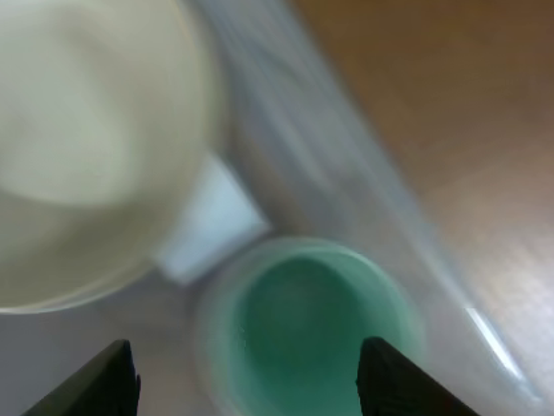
How far to the side of the end effector does the mint cup lie?
1: left by 3.4 cm
2: right by 3.4 cm
Answer: 2
What is the depth gap between the gripper fingertips and the mint cup, along the approach direction only?
1: 16.3 cm
2: 74.3 cm
3: 34.8 cm
4: 7.6 cm
Answer: 1
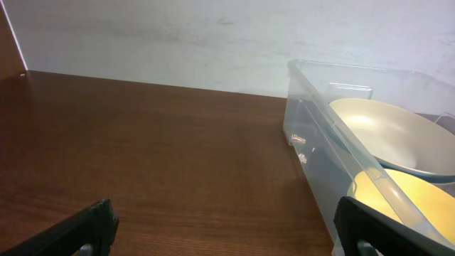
How far to the side of the end effector does the yellow bowl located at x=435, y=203 lie?
1: left by 22.7 cm
2: right by 22.7 cm
Answer: 2
What is the depth gap between the gripper fingertips and the yellow bowl, along the approach direction only?
1: 20.7 cm
2: 6.8 cm
3: 11.8 cm
4: 36.3 cm
Answer: 3
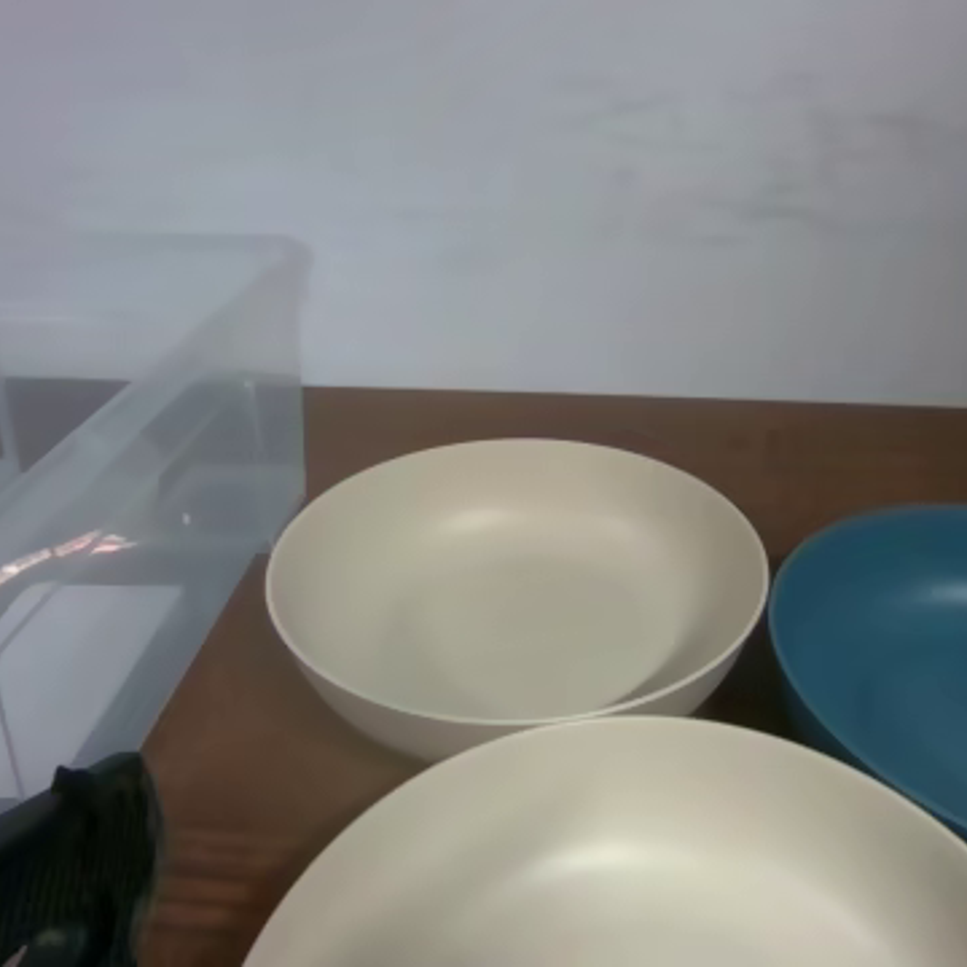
How far to the side of the end effector does the white bowl located at x=519, y=578 lie?
1: left by 3.2 cm
2: right by 3.2 cm
Answer: 1
What is the depth gap between the gripper fingertips and the white bowl located at x=519, y=578, along the approach direction only?
1: 46.2 cm
2: 29.5 cm
Answer: 2
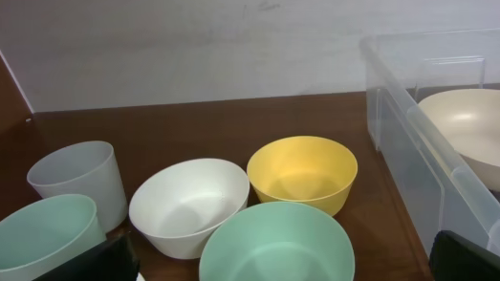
How far to the side of the end effector does the white bowl located at x=193, y=195 lie?
1: right by 11.0 cm
2: left by 11.0 cm
Answer: 2
What is the depth gap between the gripper fingertips and the white bowl located at x=193, y=195, along the approach direction only?
1: 6.7 cm
2: 22.8 cm
3: 12.4 cm
Answer: 2
